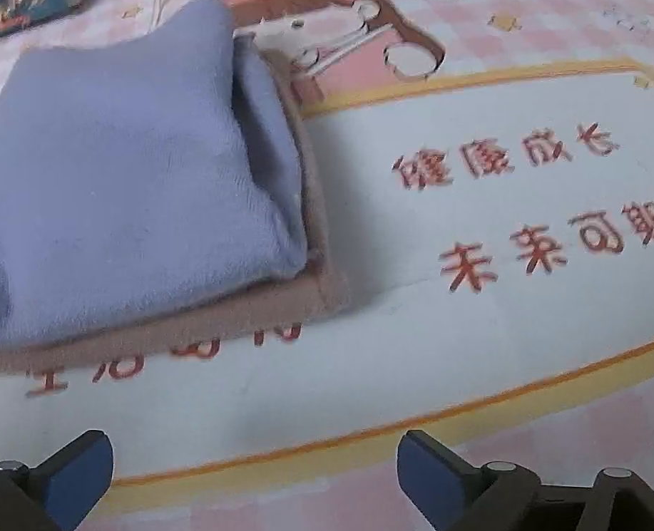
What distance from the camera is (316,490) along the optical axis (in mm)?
176

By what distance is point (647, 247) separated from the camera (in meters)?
0.225

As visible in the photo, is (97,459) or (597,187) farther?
(597,187)

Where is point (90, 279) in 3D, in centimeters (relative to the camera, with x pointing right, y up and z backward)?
(-8.9, -0.4, -18.8)

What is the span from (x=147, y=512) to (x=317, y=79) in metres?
0.263

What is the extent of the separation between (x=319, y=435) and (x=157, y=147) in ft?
0.441

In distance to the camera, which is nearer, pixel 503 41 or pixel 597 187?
pixel 597 187

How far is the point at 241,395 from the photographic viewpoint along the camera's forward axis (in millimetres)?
201

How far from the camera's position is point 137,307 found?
0.182 m

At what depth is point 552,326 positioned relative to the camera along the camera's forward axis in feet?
0.679

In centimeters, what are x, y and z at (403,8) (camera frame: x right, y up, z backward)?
(6.4, 19.8, -37.5)

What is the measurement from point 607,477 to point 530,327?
0.423ft

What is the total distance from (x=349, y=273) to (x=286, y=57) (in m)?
0.187

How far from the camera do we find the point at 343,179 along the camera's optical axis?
0.265 m

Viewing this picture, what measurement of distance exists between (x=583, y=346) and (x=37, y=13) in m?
0.548

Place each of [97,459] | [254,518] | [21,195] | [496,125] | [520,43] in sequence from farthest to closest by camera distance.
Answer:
[520,43]
[496,125]
[21,195]
[254,518]
[97,459]

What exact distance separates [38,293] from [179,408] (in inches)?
2.93

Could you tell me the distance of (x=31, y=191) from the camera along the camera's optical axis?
21.7cm

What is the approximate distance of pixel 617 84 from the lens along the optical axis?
30.4 centimetres

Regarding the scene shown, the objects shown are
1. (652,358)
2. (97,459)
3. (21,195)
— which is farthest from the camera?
(21,195)

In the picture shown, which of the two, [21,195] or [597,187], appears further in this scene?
[597,187]

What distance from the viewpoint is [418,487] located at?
0.114m

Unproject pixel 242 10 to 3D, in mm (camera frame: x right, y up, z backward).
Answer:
(-62, 210, -398)
